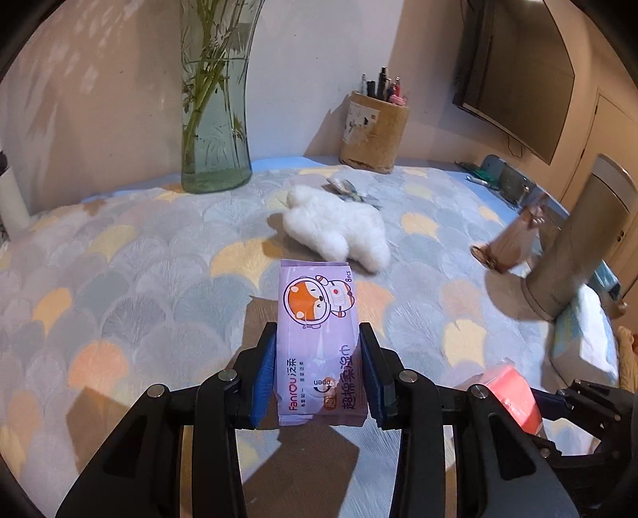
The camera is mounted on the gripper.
Could you estimate how far the white plush toy at column 339, row 231 is from the camera?
Around 17.9 centimetres
Could you estimate how far the point at column 424, row 190 is from the camera?
Around 32.9 centimetres
Could you estimate how far the wooden pen holder at column 375, row 132 is from the camera?
Around 30.5 centimetres
Could you estimate how far the point at column 193, row 155 is from the camera?
Around 23.4 centimetres
Could you estimate how far the patterned tablecloth at column 120, row 255 is from the camera?
Around 16.5 centimetres
Could you estimate how far the point at column 303, row 162 is from the camera?
Around 35.0 centimetres
